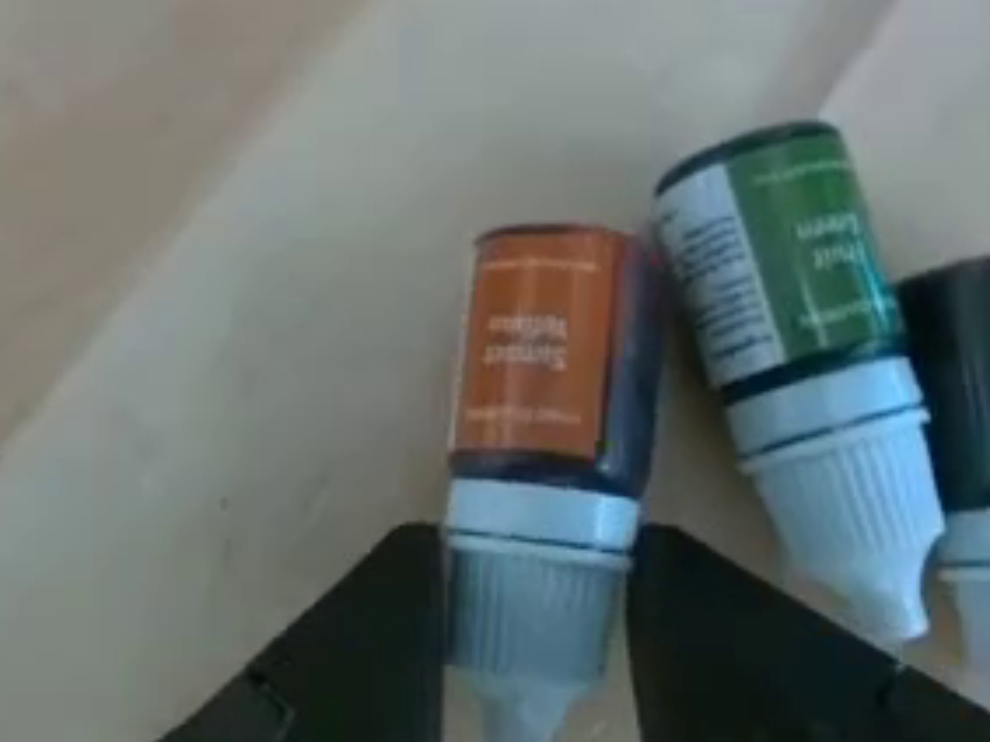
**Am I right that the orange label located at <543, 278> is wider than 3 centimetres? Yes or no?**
No.

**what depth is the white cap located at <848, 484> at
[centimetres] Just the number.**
10.1

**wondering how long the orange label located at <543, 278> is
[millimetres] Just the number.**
19

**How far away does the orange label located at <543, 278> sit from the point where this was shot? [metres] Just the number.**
0.099

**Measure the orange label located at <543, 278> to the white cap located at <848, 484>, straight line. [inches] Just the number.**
1.3

